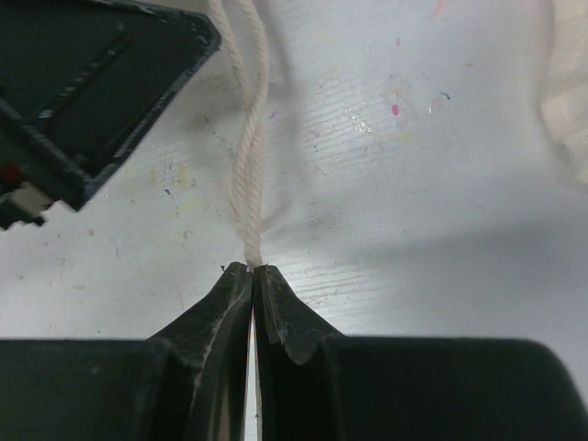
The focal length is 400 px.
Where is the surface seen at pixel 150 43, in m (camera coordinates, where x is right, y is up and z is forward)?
(-0.049, 0.060, 0.130)

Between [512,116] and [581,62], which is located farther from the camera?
[512,116]

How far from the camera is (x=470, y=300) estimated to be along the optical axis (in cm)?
22.5

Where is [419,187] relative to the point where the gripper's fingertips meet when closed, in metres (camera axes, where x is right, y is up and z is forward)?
(0.084, 0.036, 0.075)

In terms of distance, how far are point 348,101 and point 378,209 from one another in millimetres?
62

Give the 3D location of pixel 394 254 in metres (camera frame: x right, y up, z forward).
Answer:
(0.056, -0.019, 0.231)

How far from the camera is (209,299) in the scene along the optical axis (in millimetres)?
101

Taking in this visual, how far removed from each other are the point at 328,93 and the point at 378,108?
0.097ft

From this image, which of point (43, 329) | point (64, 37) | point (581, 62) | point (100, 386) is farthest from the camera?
point (43, 329)

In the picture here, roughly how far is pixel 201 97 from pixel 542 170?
19.2 cm

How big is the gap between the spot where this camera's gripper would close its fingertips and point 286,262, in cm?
9.9

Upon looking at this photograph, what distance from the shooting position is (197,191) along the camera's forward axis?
0.834 feet

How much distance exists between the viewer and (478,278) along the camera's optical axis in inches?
8.76

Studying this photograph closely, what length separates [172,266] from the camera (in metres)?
0.265

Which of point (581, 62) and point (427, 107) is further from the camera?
point (427, 107)

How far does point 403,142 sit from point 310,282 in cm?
9.6

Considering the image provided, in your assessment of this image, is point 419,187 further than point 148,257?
No

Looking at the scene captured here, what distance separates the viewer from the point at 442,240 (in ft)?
0.736

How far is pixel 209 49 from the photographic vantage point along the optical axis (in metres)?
0.145

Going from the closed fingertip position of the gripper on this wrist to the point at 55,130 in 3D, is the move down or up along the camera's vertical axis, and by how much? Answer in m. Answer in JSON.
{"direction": "up", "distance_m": 0.045}

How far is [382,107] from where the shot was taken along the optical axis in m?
0.223

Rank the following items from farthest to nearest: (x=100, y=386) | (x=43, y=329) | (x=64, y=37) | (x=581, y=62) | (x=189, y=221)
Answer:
(x=43, y=329) → (x=189, y=221) → (x=581, y=62) → (x=64, y=37) → (x=100, y=386)

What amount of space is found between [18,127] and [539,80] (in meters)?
0.224

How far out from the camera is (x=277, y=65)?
0.761 feet

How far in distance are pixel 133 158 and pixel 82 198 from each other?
0.161 m

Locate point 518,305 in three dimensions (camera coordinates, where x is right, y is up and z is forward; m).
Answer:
(0.118, -0.045, 0.220)

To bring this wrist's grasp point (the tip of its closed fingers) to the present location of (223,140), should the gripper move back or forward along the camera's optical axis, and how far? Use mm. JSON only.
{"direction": "forward", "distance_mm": 97}
